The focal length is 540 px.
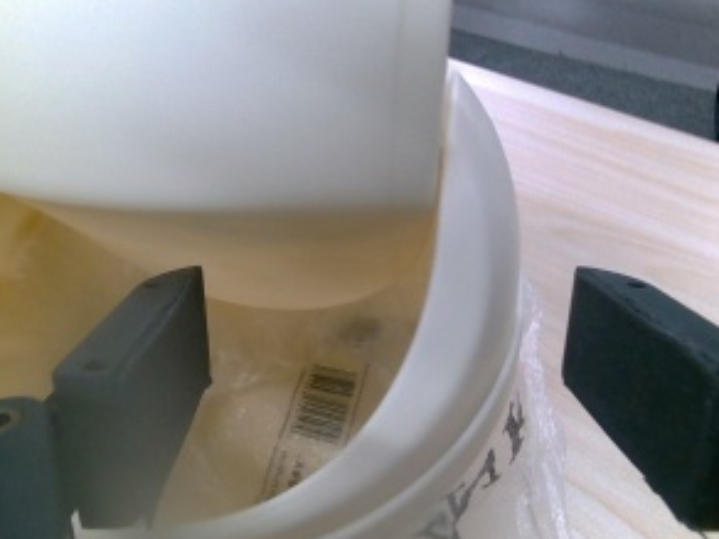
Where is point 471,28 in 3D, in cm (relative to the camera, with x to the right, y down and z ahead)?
(34.5, -74.7, 165.9)

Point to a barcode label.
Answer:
(328, 407)

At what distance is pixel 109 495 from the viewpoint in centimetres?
6.8

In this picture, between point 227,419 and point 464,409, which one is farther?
point 227,419

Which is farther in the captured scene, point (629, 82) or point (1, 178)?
point (629, 82)

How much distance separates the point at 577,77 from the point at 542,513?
153.8 centimetres

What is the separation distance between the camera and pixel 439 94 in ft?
0.252

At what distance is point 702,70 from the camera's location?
1.430 m

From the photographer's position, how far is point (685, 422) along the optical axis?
0.074 metres

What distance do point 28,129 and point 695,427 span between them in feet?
0.336

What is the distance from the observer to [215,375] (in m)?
0.246

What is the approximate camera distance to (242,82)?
0.071 metres

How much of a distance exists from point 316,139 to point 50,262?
0.110 metres

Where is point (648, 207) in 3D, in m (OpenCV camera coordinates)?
(0.158, -0.034, 0.297)

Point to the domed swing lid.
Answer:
(176, 87)

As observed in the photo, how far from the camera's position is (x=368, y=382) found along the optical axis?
24.1cm

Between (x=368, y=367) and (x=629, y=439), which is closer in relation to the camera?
(x=629, y=439)

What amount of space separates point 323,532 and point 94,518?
36 millimetres

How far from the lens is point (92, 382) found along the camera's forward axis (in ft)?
0.209
